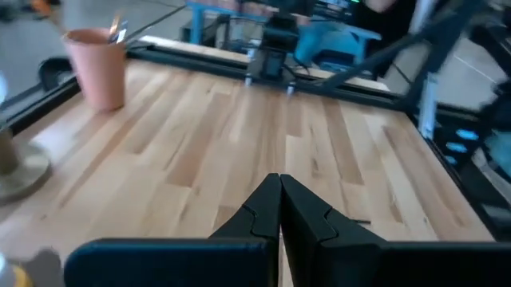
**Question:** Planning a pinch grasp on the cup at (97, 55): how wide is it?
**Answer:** Looks like 3.1 inches.

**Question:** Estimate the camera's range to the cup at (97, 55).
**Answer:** Depth: 15.3 inches.

